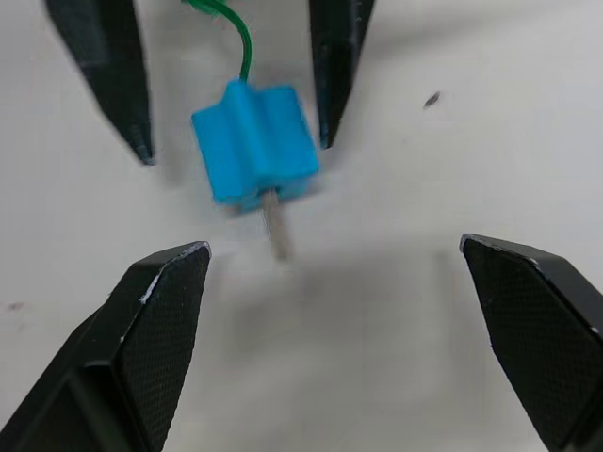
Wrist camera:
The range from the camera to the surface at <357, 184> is 4.9 inches.
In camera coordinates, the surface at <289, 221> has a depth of 4.8 inches.
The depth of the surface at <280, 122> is 4.3 inches.
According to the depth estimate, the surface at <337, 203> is 4.8 inches from the camera.
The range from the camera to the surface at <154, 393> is 2.6 inches.
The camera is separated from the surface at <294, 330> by 4.3 inches.
